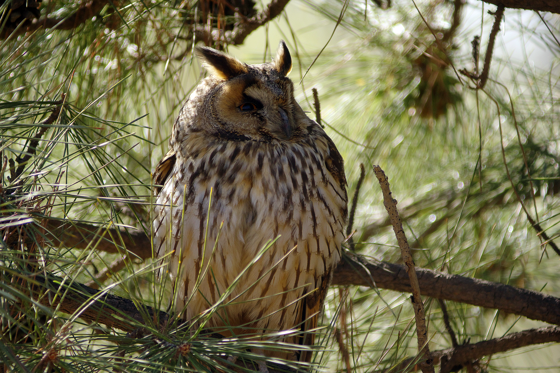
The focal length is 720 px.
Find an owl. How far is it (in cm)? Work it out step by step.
Position in the image: (249, 204)
Edge pixels: (240, 61), (265, 354)
Span in the image = √((265 - 240)² + (354 - 61)²) = 294 px
Actual span ≈ 27.8 cm
Depth = focal length · actual span / span in the image = 720 · 27.8 / 294 = 68.1 cm
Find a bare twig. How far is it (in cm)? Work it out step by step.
Position in the image: (355, 204)
Edge pixels: (350, 248), (363, 163)
Span in the image = √((363 - 350)² + (248 - 163)²) = 86 px
Actual span ≈ 8.6 cm
Depth = focal length · actual span / span in the image = 720 · 8.6 / 86 = 72.0 cm
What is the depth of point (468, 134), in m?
0.91
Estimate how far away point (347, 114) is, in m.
0.90
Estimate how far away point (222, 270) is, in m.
0.66
